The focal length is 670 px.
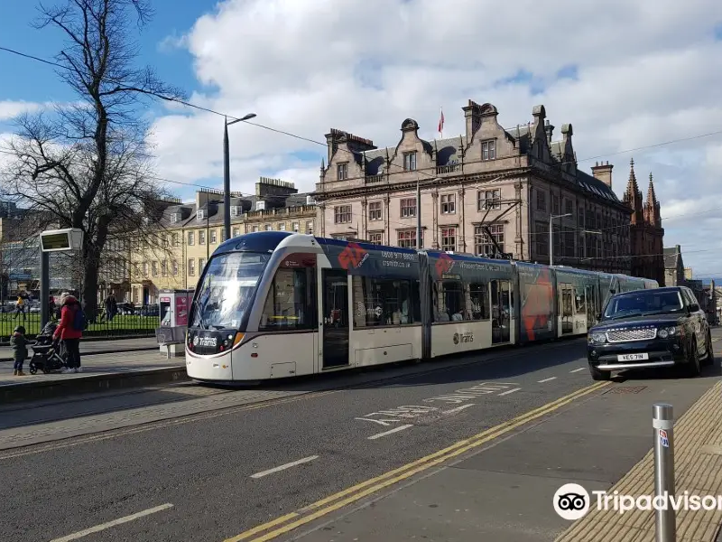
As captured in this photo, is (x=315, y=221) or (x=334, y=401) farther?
(x=315, y=221)

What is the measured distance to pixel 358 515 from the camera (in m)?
5.45

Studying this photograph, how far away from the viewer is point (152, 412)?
10993 millimetres

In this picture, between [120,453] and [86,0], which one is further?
[86,0]

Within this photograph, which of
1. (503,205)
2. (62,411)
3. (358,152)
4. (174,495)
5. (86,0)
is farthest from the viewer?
(358,152)

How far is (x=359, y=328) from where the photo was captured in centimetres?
1546

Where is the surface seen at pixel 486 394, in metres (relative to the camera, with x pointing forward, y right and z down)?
(12.34, 2.30, 2.25)

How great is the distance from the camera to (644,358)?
13.0 m

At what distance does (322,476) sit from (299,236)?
8154mm

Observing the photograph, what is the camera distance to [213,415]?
10.4 meters

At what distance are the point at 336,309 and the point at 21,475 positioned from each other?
8.49 m

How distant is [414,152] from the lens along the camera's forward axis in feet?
204

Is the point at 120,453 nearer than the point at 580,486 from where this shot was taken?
No

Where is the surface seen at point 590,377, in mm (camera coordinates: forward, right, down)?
(14692, 4983, 2301)

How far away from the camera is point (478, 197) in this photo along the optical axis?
57983mm

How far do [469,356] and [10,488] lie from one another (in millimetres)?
16118

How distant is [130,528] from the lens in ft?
17.1

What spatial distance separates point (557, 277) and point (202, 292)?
58.9 ft

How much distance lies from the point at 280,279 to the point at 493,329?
10.4 m

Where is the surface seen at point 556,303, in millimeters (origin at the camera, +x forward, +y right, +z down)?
(27492, 7938, 1338)

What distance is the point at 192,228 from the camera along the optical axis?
7956 centimetres

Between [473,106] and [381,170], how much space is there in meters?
10.7

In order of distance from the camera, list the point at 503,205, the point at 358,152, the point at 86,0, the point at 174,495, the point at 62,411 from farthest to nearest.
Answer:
the point at 358,152 > the point at 503,205 > the point at 86,0 > the point at 62,411 > the point at 174,495
